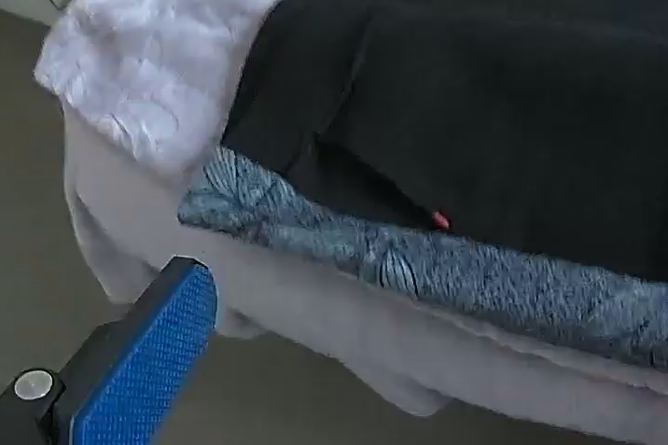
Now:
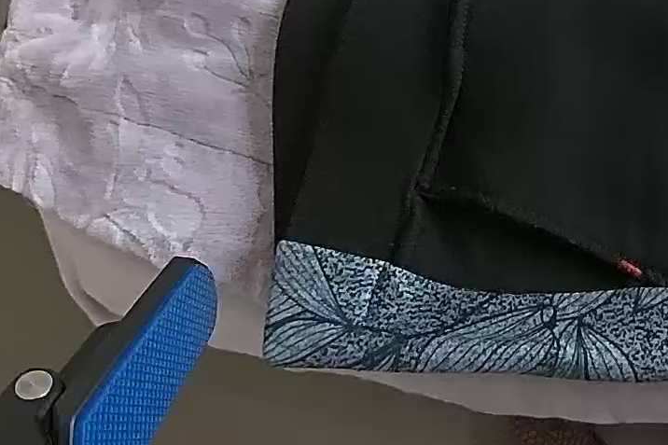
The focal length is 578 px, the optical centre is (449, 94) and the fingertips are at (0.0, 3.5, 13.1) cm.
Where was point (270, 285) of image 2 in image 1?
[200, 172]
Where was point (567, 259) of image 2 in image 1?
[397, 204]
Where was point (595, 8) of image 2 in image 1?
[461, 42]
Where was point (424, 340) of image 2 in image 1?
[280, 226]
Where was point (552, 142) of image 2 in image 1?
[407, 121]
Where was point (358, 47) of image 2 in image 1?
[300, 42]
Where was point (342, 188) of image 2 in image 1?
[266, 124]
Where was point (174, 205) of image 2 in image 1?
[160, 118]
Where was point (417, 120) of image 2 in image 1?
[324, 93]
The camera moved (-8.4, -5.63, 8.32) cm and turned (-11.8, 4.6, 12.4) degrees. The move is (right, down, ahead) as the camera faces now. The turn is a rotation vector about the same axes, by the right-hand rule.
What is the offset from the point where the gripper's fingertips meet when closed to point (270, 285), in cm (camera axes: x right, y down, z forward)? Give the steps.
Match in image 1: (200, 172)
Lens distortion: large, but it mostly cancels out here
Without the rotation = (200, 172) rotated by (11.8, -4.6, -12.4) degrees = (158, 112)
Parallax in y = 112 - 285 = -173 px
Pixels from centre = 112 - 94 = 18 px
Depth = (focal length · move down - pixels from centre · move ahead) / parallax = (578 · (-5.63) - 18 · 8.32) / (-173) = (-3254.14 - 149.76) / (-173) = -3403.9 / (-173) = 19.7 cm
Right of the camera ≈ -6.6 cm
Down from the camera ≈ 7.0 cm
Offset = (right, down, depth) - fingertips = (-6.6, 7.0, 19.7) - (0.0, 3.5, 13.1) = (-6.6, 3.5, 6.6) cm
Between the fingers? no
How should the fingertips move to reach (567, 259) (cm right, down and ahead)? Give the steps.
Match in image 1: (397, 204)
Lens distortion: small
Without the rotation = (397, 204) rotated by (11.8, -4.6, -12.4) degrees = (363, 98)
Parallax in x = 363 - 567 = -204 px
Pixels from centre = 363 - 449 = -86 px
Depth = (focal length · move right - pixels from centre · move ahead) / parallax = (578 · (-8.4) - (-86) · 8.32) / (-204) = (-4855.2 - (-715.52)) / (-204) = -4139.68 / (-204) = 20.3 cm
Right of the camera ≈ 4.3 cm
Down from the camera ≈ 6.1 cm
Offset = (right, down, depth) - fingertips = (4.3, 6.1, 20.3) - (0.0, 3.5, 13.1) = (4.3, 2.6, 7.2) cm
Between the fingers? no
